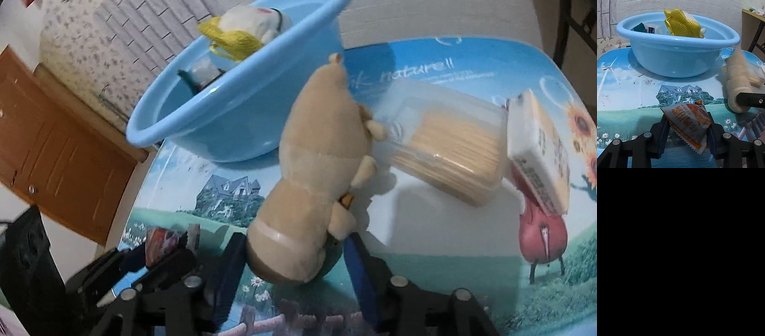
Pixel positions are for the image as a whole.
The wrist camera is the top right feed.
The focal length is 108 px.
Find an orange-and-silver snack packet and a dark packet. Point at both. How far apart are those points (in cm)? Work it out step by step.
Orange-and-silver snack packet: pixel (690, 123), depth ≈ 9.2 cm
Dark packet: pixel (640, 28), depth ≈ 19.0 cm
Gap across the image ≈ 18.7 cm
Depth gap = 19.0 − 9.2 = 9.8 cm
Distance = √(gap across the image² + depth gap²) = √(18.7² + 9.8²) = 21.1 cm
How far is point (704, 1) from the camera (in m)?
0.539
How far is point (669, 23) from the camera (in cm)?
20.2
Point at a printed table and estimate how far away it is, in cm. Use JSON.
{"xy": [619, 118], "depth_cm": 12.9}
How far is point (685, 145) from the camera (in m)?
0.120
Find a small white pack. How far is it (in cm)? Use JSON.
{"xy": [654, 30], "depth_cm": 18.8}
